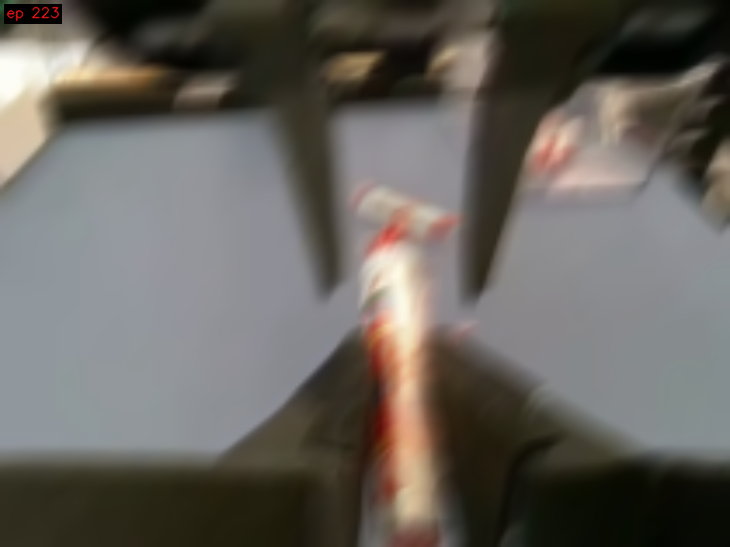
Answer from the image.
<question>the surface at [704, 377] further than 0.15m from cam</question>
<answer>yes</answer>
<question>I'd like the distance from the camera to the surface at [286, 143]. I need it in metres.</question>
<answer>It's roughly 0.134m from the lens.</answer>
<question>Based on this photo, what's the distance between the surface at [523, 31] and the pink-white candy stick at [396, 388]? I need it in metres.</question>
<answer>Best guess: 0.090m.</answer>
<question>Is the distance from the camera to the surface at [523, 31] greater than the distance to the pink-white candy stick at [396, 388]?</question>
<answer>yes</answer>
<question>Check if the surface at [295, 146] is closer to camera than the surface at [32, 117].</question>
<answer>yes</answer>
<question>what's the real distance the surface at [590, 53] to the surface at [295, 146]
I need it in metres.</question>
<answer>Looks like 0.080m.</answer>
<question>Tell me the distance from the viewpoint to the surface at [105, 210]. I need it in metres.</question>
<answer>The depth is 0.396m.</answer>
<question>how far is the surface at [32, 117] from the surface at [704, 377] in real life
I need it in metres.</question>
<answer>About 0.579m, straight-line.</answer>
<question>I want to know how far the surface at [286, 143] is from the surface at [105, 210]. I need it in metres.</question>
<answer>About 0.325m.</answer>
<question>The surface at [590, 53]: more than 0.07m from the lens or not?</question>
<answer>yes</answer>
